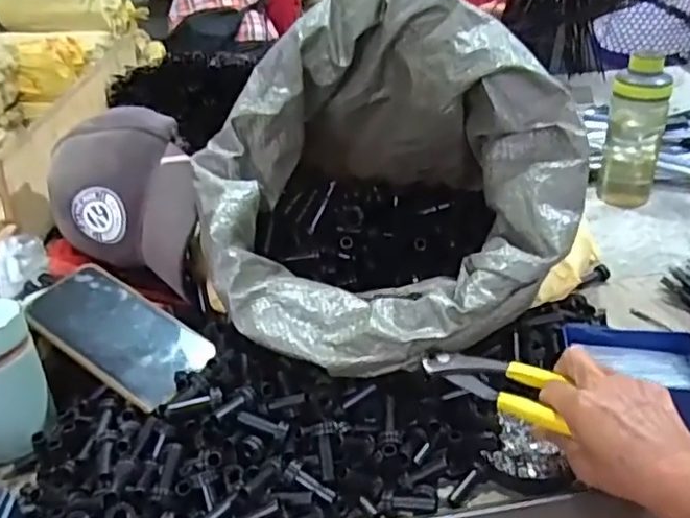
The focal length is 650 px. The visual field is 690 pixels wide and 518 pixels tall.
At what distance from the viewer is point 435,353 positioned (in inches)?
19.27

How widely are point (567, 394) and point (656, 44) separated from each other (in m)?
2.499

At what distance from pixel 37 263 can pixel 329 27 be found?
363 millimetres

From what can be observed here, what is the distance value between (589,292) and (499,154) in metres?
0.239

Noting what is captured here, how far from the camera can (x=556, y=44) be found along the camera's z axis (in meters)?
1.438

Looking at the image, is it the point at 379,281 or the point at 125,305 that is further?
the point at 379,281

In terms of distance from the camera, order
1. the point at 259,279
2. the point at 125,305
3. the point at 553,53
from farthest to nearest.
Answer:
the point at 553,53 > the point at 125,305 > the point at 259,279

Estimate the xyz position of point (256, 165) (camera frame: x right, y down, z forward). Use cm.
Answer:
(-8.1, -8.6, 60.0)

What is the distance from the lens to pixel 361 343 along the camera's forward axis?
1.592 feet

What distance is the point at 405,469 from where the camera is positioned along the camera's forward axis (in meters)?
0.474

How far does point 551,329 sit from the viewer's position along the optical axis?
1.867 feet

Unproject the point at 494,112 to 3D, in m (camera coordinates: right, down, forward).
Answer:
(0.126, -0.123, 0.540)

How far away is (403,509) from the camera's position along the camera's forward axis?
17.83 inches

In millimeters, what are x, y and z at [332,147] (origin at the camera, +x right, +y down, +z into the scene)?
(-14, -128, 751)

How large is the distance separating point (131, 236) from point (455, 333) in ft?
1.104

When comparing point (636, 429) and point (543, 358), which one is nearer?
point (636, 429)

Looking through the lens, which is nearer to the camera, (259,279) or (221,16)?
(259,279)

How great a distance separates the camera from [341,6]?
1.943ft

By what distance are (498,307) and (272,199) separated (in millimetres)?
239

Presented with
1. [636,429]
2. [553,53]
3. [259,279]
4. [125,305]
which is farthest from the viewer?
[553,53]

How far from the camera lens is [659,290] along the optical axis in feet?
2.263

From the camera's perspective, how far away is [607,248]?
2.619 feet

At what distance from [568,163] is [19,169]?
1.883 feet
